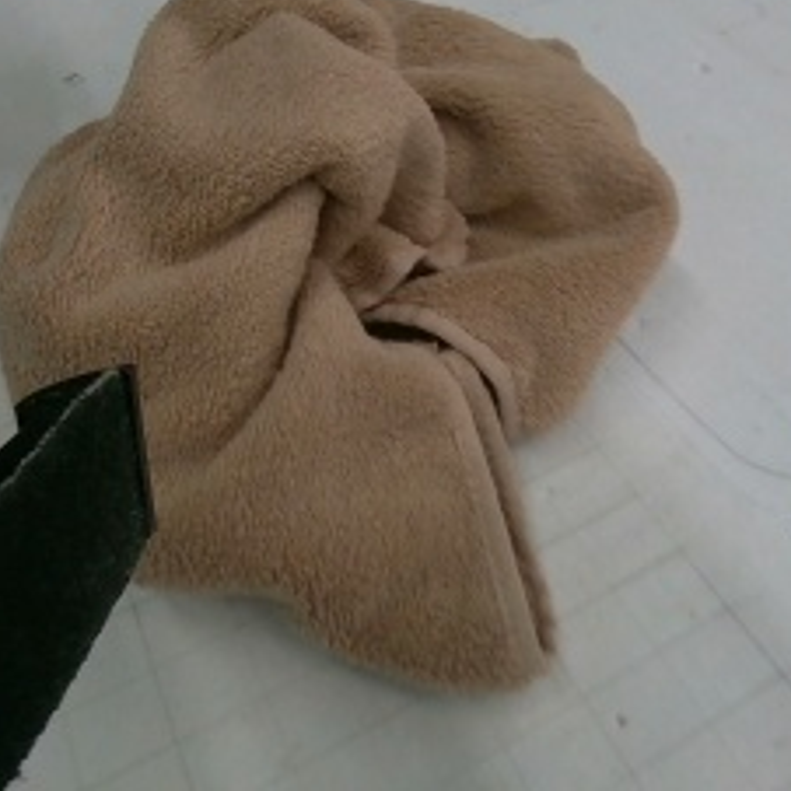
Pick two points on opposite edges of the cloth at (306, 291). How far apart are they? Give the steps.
Physical size ≈ 17.4 cm
Endpoints: (26, 186), (579, 394)
Apparent size = √((579 - 26)² + (394 - 186)²) = 591 px
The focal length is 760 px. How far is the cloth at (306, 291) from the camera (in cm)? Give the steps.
Depth = focal length · physical size / apparent size = 760 · 17.4 / 591 = 22.4 cm
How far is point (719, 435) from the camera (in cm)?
22.8
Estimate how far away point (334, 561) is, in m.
0.178
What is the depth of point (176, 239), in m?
0.190
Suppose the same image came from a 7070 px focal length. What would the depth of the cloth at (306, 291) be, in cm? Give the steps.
Depth = focal length · physical size / apparent size = 7070 · 17.4 / 591 = 208.2 cm
